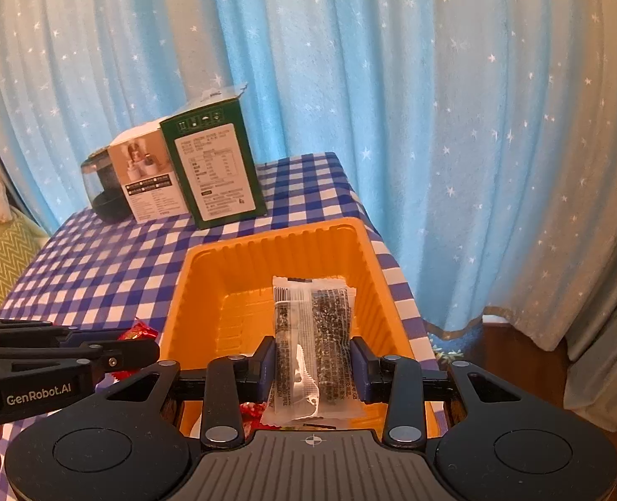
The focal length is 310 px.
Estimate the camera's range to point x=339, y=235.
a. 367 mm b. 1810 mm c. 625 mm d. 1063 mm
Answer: a
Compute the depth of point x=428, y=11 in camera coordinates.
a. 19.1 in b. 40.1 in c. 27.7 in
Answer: a
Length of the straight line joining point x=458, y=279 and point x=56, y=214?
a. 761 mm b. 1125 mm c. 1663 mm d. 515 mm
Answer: c
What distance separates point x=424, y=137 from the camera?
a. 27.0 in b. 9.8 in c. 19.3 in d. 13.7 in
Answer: a
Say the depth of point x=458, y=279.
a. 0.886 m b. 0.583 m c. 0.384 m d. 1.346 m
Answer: a
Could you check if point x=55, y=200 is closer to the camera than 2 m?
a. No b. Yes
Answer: b
